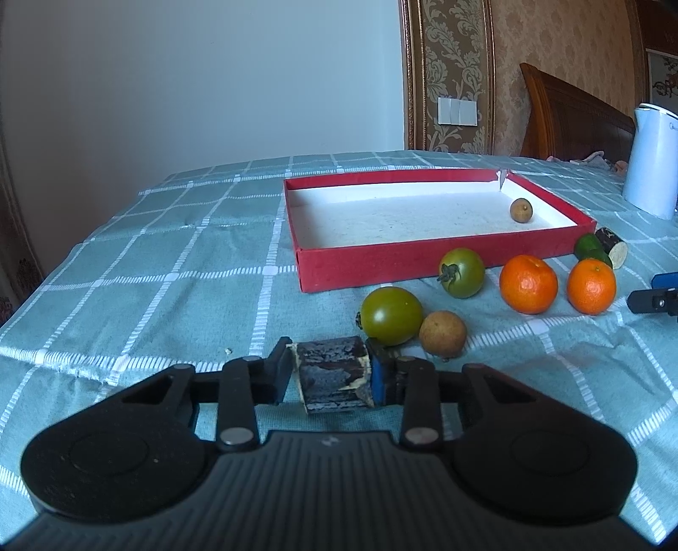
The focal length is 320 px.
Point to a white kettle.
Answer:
(653, 161)

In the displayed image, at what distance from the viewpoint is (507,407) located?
64mm

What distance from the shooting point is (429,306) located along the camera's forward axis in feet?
0.677

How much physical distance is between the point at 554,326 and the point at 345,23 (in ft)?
3.093

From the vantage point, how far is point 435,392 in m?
0.079

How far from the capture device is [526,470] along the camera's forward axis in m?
0.043

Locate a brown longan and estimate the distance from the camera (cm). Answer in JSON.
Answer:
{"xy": [443, 333], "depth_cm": 15.8}

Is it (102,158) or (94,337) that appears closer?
(94,337)

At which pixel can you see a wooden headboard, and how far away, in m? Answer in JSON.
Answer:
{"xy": [568, 123], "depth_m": 1.033}

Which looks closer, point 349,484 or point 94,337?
point 349,484

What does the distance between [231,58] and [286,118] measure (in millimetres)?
243

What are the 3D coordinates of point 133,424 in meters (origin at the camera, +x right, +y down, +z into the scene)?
(-0.045, 0.036, 0.056)

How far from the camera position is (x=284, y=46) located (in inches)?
28.16

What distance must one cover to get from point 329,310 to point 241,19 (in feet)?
2.827

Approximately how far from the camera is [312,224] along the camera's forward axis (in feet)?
1.068

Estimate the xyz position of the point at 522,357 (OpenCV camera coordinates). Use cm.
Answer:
(11.5, 5.4, 15.7)

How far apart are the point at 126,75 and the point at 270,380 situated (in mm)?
922

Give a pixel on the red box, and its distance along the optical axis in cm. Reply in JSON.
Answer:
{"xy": [365, 265], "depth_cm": 21.8}

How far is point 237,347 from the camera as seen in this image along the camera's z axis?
7.19 inches

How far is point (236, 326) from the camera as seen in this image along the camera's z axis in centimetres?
20.0

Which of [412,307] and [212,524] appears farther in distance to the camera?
[412,307]
